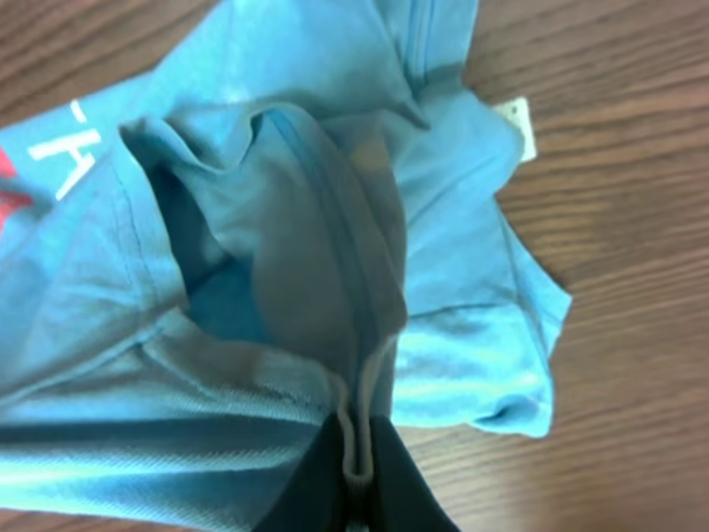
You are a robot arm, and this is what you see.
The spot at pixel (x=613, y=225) from the spot at pixel (x=628, y=433), distance? Report lengths in cm. Leave out the unit.
12.7
How long would a straight line from the spot at pixel (x=647, y=452) to the spot at pixel (x=430, y=472) be? Report lengths in cm. Leave out the unit.
12.3
What distance separates the spot at pixel (x=687, y=95) from the spot at pixel (x=355, y=215)? Report lengths in cm. Leave out the unit.
14.5
